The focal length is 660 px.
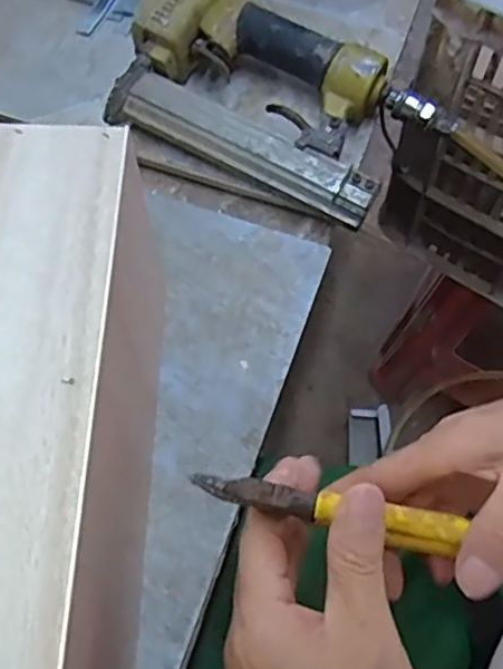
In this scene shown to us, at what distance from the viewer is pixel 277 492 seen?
268 mm

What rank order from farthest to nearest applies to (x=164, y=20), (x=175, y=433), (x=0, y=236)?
(x=164, y=20), (x=175, y=433), (x=0, y=236)

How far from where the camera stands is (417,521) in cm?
27.2

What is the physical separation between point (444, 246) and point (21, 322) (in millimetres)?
538

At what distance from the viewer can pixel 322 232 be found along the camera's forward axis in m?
0.502

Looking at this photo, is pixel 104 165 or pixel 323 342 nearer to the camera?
pixel 104 165

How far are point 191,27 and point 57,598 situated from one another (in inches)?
16.56

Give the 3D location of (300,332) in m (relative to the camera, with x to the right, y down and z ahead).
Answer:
(0.034, -0.001, 0.457)

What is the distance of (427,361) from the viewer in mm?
1002

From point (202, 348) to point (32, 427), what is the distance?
20.4 centimetres

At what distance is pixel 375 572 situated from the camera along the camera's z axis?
252 millimetres

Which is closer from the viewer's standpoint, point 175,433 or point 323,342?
point 175,433

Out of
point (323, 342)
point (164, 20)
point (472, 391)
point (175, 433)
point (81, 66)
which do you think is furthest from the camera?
point (323, 342)

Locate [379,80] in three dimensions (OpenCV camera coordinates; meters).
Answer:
(0.097, -0.192, 0.495)

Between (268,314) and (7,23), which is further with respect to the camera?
(7,23)

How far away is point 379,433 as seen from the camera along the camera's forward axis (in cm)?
108.3

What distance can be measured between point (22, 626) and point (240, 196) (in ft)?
1.179

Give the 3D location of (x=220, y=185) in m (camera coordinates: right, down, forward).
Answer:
(-0.024, -0.115, 0.511)

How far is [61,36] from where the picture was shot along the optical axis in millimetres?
562

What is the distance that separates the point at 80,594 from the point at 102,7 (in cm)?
50.4

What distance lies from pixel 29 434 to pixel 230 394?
19.5cm

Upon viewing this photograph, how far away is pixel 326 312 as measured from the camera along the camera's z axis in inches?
46.67

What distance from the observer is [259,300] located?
468 millimetres
